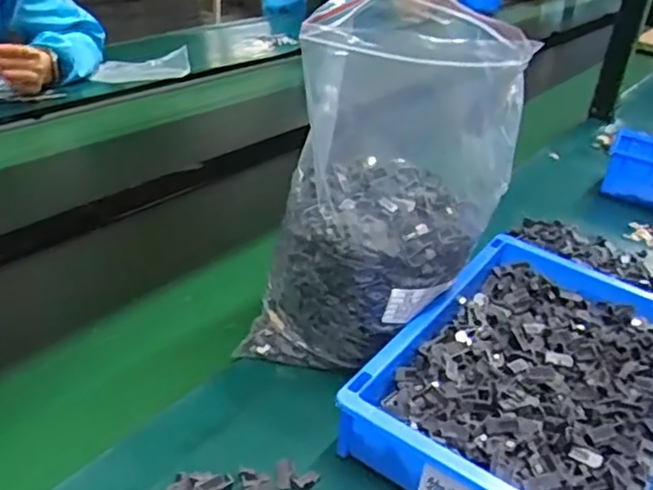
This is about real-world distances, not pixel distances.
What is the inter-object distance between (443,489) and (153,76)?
1.081 metres

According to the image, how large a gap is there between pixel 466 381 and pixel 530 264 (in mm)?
187

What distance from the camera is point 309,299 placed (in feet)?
1.697

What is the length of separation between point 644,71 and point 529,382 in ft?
5.599

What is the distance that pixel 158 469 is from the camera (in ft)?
1.488

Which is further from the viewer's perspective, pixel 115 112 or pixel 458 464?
pixel 115 112

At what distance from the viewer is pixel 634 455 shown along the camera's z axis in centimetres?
45.5

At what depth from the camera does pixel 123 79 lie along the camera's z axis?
129.3 centimetres

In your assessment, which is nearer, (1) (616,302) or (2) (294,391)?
(2) (294,391)

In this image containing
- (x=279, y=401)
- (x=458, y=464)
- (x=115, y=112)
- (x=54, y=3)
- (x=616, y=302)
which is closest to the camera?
(x=458, y=464)

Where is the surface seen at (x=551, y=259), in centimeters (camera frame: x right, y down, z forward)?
(22.2, 1.4, 63.6)

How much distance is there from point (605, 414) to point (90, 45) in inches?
44.52

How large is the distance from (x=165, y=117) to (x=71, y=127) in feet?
0.539

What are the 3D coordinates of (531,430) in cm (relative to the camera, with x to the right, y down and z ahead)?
(14.9, 13.5, 46.9)

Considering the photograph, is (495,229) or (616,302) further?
(495,229)

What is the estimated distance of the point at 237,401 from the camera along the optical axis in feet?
1.715

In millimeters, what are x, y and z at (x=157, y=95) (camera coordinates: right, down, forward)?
(-313, -277, 1189)

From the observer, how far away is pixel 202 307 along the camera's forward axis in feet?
2.053

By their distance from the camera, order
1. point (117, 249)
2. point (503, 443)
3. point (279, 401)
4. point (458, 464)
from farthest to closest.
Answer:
point (117, 249) > point (279, 401) > point (503, 443) > point (458, 464)

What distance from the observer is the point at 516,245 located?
648 mm

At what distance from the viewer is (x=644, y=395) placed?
0.510 meters

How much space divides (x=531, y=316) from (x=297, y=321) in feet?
0.707

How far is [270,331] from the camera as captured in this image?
1.848 ft
